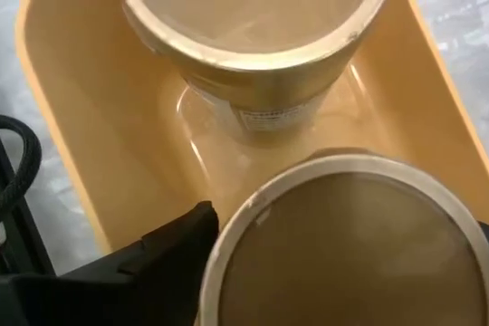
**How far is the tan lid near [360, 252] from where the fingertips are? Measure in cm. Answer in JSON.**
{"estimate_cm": 4.4}

